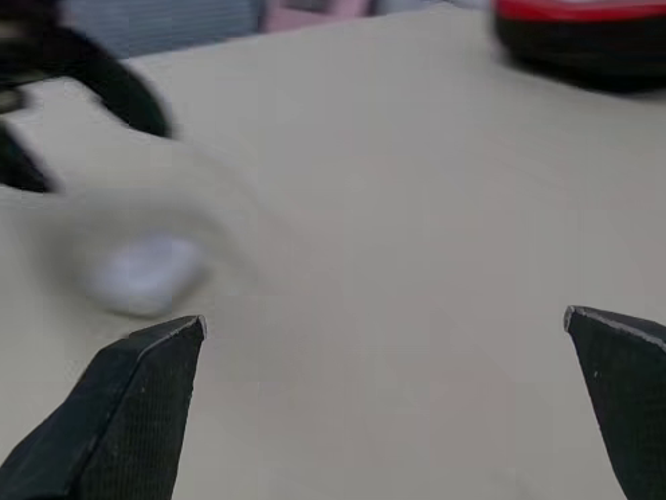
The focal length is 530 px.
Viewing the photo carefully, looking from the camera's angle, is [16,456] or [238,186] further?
[238,186]

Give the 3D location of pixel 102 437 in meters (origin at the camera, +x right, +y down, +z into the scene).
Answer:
(-0.027, 0.022, 0.061)

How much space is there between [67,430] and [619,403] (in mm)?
81

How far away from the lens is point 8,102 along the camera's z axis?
264 mm

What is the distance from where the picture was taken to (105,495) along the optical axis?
60 mm

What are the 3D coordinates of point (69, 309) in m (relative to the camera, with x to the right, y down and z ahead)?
(-0.133, 0.030, 0.264)

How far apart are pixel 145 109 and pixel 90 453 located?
0.853 feet

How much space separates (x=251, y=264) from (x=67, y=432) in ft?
0.759

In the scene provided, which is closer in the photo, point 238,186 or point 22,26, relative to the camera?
point 22,26

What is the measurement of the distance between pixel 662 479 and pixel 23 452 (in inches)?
3.28

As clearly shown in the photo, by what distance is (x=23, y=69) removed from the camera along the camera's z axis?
0.848 feet

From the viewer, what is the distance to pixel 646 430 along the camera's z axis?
0.074 m

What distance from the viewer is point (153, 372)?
76mm

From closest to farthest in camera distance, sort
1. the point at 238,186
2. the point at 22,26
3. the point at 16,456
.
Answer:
the point at 16,456
the point at 22,26
the point at 238,186

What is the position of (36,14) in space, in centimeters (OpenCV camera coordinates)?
(-13.6, -10.8, 24.6)

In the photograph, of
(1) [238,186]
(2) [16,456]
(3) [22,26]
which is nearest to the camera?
(2) [16,456]

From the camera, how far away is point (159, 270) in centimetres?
28.5

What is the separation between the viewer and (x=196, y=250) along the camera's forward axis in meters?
0.303

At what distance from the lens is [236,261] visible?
29.4cm

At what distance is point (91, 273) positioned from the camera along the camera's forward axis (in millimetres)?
288

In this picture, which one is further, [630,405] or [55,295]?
[55,295]

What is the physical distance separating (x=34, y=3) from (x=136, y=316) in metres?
0.150
